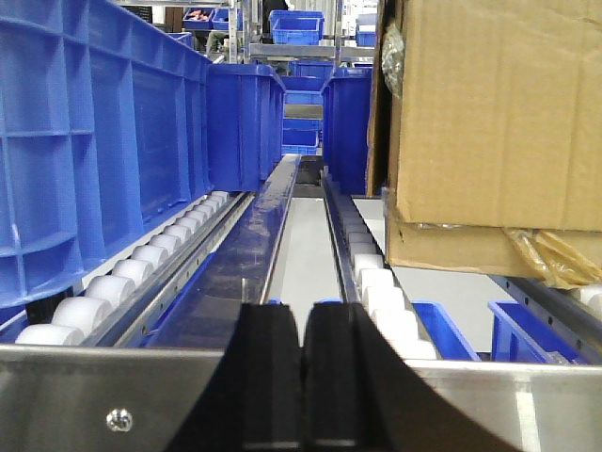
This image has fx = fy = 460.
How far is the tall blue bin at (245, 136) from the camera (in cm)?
61.6
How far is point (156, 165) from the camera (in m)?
0.402
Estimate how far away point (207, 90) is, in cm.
60.0
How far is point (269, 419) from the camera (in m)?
0.073
